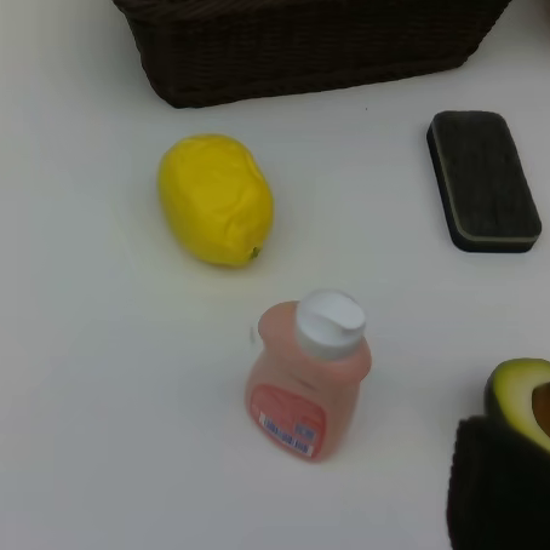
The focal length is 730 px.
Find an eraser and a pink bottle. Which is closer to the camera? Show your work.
Eraser: pixel (481, 181), depth ≈ 46.1 cm
Pink bottle: pixel (308, 376), depth ≈ 33.2 cm
Comparison: 33.2 < 46.1
Closer: pink bottle
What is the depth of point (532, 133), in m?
0.50
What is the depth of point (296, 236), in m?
0.45
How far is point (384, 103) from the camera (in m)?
0.52
